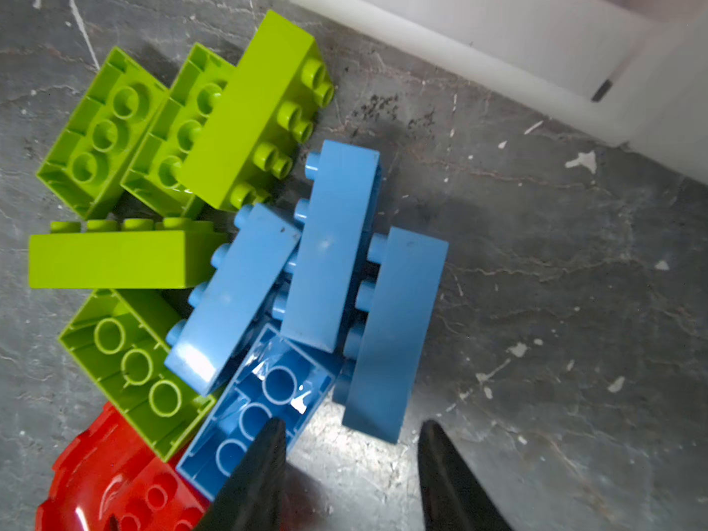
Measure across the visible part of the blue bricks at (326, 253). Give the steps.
Physical size ≈ 6.3 cm
Opposite edges: (306, 344), (352, 146)
Apparent size = √((352 - 306)² + (344 - 146)²) = 203 px
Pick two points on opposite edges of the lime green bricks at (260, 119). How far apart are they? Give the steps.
Physical size ≈ 6.3 cm
Opposite edges: (211, 205), (310, 34)
Apparent size = √((310 - 211)² + (205 - 34)²) = 198 px
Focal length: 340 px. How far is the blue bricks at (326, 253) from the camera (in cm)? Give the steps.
Distance = focal length × physical size / apparent size = 340 × 6.3 / 203 = 10.6 cm
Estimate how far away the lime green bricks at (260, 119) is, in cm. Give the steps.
Distance = focal length × physical size / apparent size = 340 × 6.3 / 198 = 10.8 cm
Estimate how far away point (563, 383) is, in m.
0.130
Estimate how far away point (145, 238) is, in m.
0.119
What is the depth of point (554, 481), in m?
0.131
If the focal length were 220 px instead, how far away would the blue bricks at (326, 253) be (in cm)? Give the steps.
Distance = focal length × physical size / apparent size = 220 × 6.3 / 203 = 6.8 cm
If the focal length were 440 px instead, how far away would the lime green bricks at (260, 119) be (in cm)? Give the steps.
Distance = focal length × physical size / apparent size = 440 × 6.3 / 198 = 14.0 cm
